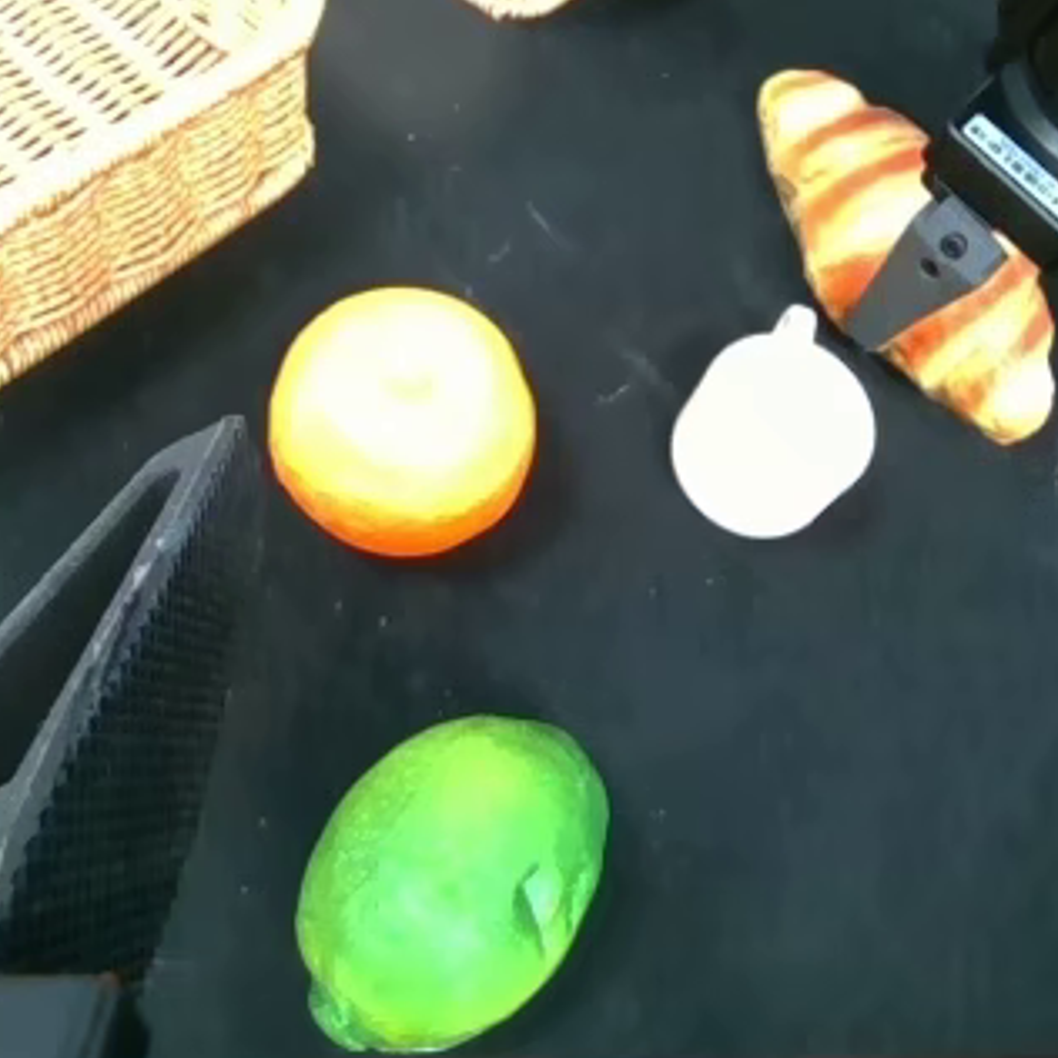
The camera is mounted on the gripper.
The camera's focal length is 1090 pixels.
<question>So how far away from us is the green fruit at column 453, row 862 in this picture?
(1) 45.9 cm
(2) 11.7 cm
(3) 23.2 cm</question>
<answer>3</answer>
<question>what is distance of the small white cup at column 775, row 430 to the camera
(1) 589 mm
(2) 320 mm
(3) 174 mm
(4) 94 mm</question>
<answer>2</answer>
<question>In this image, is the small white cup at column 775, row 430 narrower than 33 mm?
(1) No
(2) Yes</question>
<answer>1</answer>
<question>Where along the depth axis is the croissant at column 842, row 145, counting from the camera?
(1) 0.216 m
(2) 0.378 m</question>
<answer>2</answer>
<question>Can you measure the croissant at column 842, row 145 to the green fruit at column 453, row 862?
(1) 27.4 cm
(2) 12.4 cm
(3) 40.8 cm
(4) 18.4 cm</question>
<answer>1</answer>
